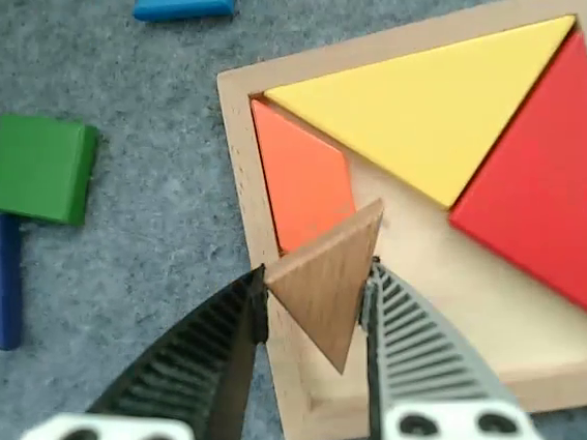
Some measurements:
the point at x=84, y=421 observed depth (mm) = 76
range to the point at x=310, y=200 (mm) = 146
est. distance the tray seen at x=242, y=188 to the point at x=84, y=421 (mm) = 87
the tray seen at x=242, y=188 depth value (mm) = 150
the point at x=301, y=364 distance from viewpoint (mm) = 148
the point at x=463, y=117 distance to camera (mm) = 140
